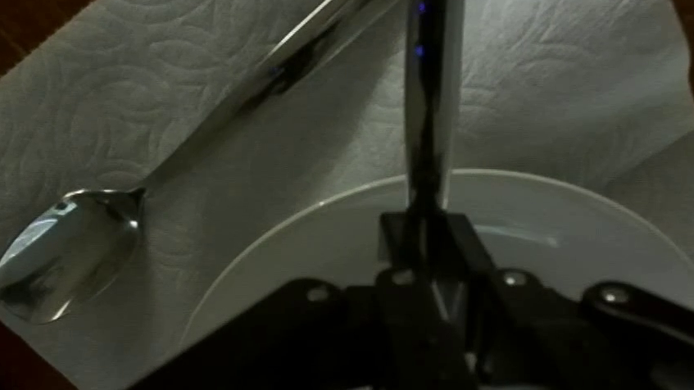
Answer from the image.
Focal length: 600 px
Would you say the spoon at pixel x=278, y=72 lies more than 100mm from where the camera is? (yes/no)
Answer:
Yes.
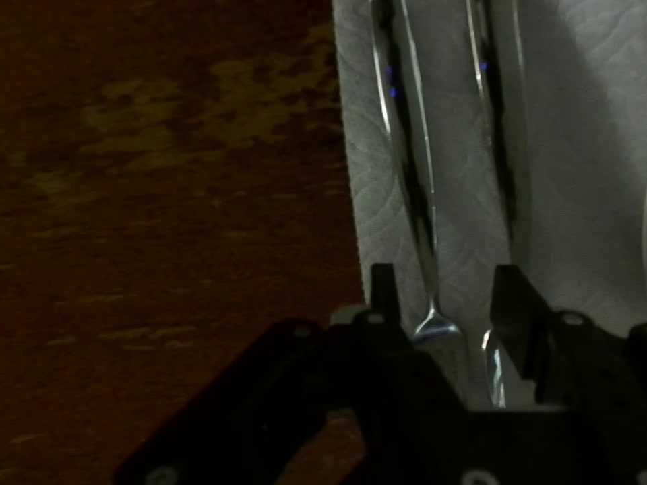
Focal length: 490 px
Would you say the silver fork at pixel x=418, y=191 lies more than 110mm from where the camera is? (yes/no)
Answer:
Yes.
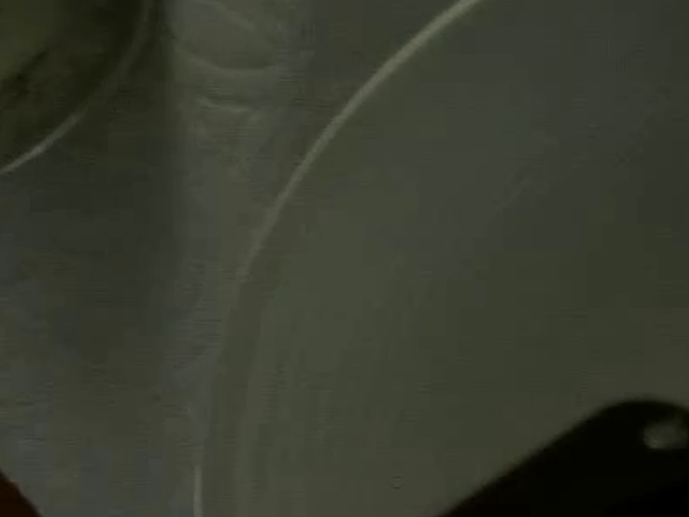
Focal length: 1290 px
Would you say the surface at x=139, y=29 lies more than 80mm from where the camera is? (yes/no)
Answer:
Yes.
